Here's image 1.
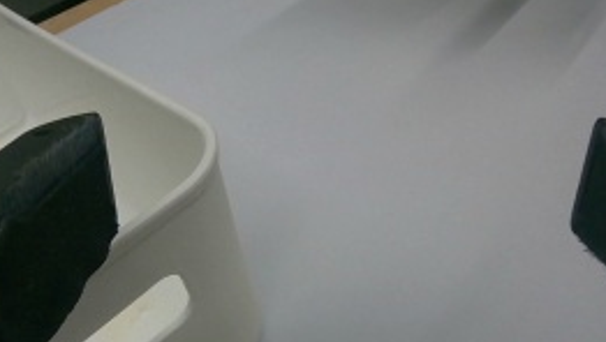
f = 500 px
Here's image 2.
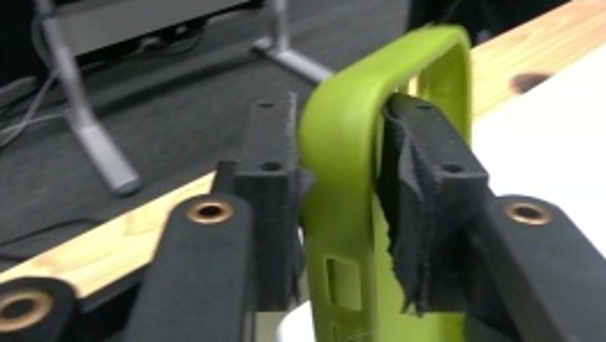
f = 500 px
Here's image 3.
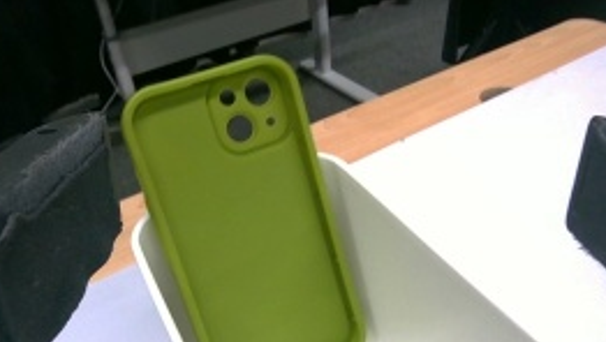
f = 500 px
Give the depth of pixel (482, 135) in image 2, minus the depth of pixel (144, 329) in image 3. 6.3 cm.
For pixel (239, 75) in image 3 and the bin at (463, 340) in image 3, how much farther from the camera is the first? 3.4 cm.
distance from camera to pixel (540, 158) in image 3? 38.0 cm.
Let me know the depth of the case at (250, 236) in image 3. 22.7 cm.
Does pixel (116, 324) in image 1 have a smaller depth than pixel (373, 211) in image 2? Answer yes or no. No.
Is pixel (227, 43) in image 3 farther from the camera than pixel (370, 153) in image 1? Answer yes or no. Yes.
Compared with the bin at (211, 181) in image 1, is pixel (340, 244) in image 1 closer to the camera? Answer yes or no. No.
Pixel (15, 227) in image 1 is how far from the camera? 6.5 cm.
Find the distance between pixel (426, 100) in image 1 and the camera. 28.7 cm.
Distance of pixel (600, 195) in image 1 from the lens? 8.3 cm.
